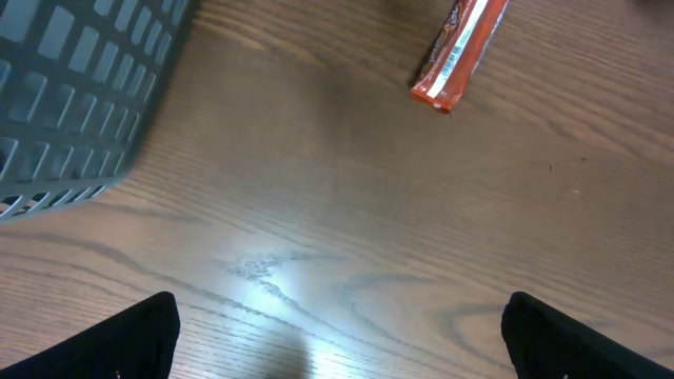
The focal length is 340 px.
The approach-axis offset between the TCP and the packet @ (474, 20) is 291 millimetres.
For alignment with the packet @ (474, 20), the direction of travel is right.
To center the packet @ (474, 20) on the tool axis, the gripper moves 129 millimetres to the right and 75 millimetres up.
